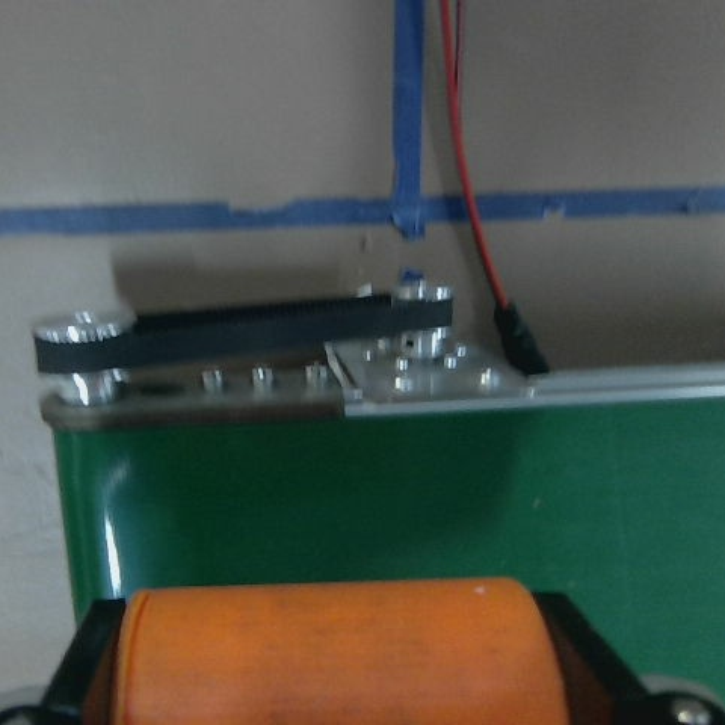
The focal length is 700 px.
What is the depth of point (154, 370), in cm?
19.3
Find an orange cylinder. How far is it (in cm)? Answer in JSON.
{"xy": [437, 653], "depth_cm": 12.6}
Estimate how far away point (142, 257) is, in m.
0.245
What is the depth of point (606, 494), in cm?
20.2
